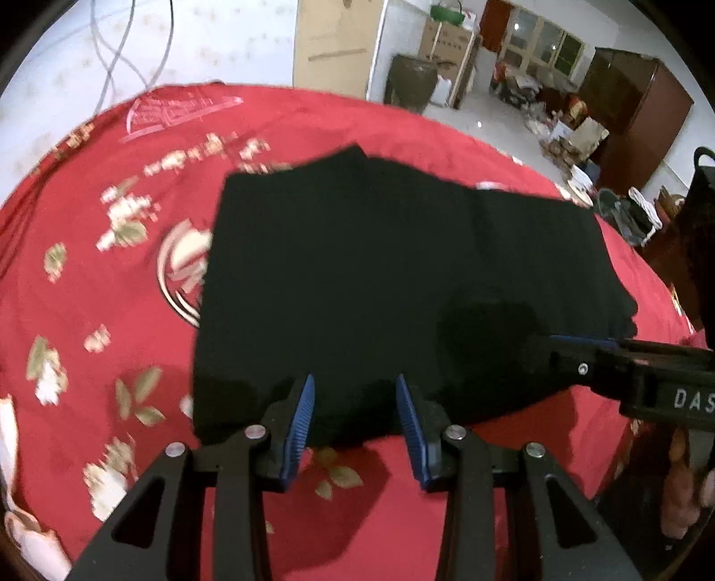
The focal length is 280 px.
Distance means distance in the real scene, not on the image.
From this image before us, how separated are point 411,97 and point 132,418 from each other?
2049 millimetres

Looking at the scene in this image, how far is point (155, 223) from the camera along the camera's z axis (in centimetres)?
18.1

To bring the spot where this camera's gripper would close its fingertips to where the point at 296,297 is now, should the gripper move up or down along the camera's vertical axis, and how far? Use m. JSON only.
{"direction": "up", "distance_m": 0.040}

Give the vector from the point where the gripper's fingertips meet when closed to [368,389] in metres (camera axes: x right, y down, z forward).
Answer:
(0.009, 0.010, 0.012)

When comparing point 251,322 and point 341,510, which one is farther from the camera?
point 251,322

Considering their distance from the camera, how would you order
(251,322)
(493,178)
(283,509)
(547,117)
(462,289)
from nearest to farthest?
(283,509)
(251,322)
(462,289)
(493,178)
(547,117)

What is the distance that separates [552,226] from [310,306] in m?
0.268

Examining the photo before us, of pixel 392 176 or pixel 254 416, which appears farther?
pixel 392 176

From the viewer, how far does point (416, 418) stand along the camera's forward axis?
8.4 centimetres

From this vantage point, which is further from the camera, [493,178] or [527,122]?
[527,122]

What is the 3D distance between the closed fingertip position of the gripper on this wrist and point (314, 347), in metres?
0.031

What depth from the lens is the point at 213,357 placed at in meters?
0.138

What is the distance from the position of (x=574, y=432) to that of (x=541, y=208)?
0.238 m

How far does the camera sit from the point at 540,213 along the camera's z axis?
0.791 ft

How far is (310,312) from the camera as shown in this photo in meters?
0.158

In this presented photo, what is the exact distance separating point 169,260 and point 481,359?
226 millimetres

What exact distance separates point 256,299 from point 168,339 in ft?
0.209

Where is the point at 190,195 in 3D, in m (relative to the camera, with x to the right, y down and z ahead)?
(-0.145, -0.100, 0.199)

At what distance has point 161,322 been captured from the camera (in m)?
0.145

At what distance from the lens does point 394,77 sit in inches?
53.24

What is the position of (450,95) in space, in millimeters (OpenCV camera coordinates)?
(911, -1985, 1884)

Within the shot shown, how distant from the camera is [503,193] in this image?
0.792ft

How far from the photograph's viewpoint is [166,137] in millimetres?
247

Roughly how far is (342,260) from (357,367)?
0.232 feet

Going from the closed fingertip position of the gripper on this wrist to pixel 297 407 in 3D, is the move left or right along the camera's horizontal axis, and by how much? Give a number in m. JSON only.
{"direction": "left", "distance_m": 0.020}

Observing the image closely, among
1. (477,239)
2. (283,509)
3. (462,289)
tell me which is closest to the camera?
(283,509)

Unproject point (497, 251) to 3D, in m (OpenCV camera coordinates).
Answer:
(0.117, -0.046, 0.199)
